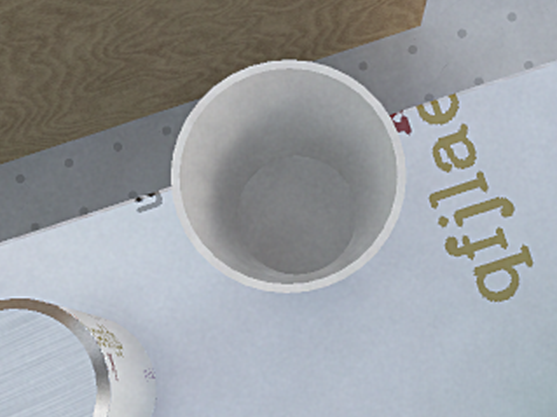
Q1. the cup at (288,177) or point (273,74) nearer to camera
A1. point (273,74)

Q2. Work out how far point (479,365) is from the camera's viewpoint. In centimeters, please.
A2. about 54.5 centimetres

Q3. Compute the norm of the vector from the cup at (288,177) to point (84,281). In centimeters, please.
A3. about 10.2 centimetres

Q4. Could you work out the distance between point (231,129) and point (479,365) (centimeters)?
A4. about 15.5 centimetres

Q5. What's the camera's distance to point (84,281) (centimeters)?
A5. about 55.7 centimetres

